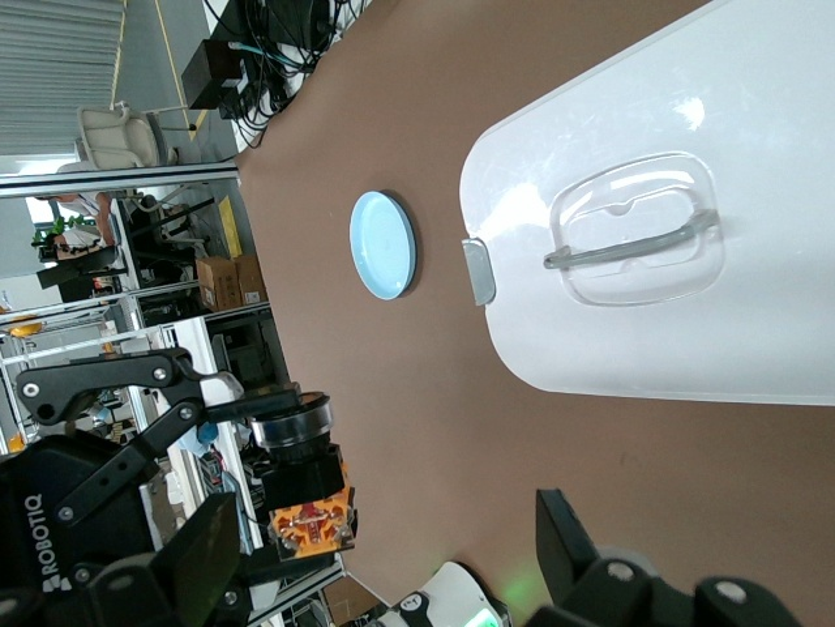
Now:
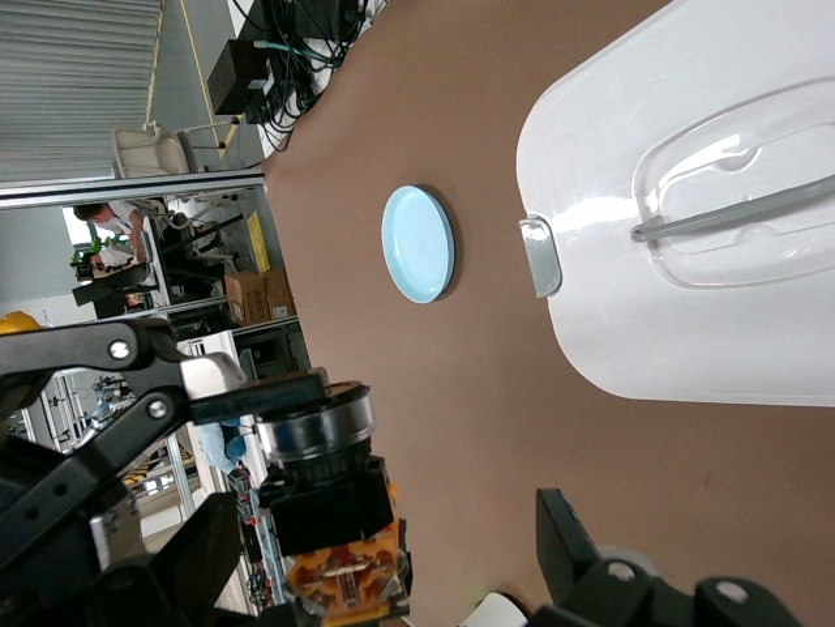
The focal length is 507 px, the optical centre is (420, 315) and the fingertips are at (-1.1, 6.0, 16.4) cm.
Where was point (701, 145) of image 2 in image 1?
[596, 193]
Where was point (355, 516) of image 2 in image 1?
[318, 484]
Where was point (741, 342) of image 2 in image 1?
[626, 349]
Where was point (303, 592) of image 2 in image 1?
[282, 534]
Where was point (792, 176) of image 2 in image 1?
[656, 225]
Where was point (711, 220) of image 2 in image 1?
[602, 253]
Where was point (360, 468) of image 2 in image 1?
[322, 452]
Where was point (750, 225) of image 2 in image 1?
[630, 259]
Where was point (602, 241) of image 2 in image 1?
[526, 262]
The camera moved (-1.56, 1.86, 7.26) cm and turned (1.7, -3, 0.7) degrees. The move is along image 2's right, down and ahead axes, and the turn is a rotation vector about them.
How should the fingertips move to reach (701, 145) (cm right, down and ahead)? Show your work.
Match in image 1: (596, 193)
Lens distortion: small
Without the rotation = (596, 193) rotated by (-1.7, 3, -0.7) degrees = (624, 204)
Parallax in x = 624 - 701 = -77 px
Pixels from centre = 624 - 420 = 204 px
Depth = (focal length * move right - pixels from centre * move ahead) / parallax = (507 * (-1.56) - 204 * 7.26) / (-77) = (-790.92 - 1481.04) / (-77) = -2271.96 / (-77) = 29.5 cm
Right of the camera ≈ 16.5 cm
Down from the camera ≈ -10.0 cm
Offset = (right, down, depth) - fingertips = (16.5, -10.0, 29.5) - (-1.1, 6.0, 16.4) = (17.6, -16.0, 13.1) cm
If I closed now, would that point be between the fingertips? no
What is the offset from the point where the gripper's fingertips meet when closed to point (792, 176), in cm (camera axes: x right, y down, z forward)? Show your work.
Match in image 1: (656, 225)
Lens distortion: small
Without the rotation = (656, 225) rotated by (-1.7, 3, -0.7) degrees = (687, 235)
Parallax in x = 687 - 792 = -105 px
Pixels from centre = 687 - 420 = 267 px
Depth = (focal length * move right - pixels from centre * move ahead) / parallax = (507 * (-1.56) - 267 * 7.26) / (-105) = (-790.92 - 1938.42) / (-105) = -2729.34 / (-105) = 26.0 cm
Right of the camera ≈ 19.3 cm
Down from the camera ≈ -7.2 cm
Offset = (right, down, depth) - fingertips = (19.3, -7.2, 26.0) - (-1.1, 6.0, 16.4) = (20.4, -13.2, 9.6) cm
If I closed now, would that point be between the fingertips? no
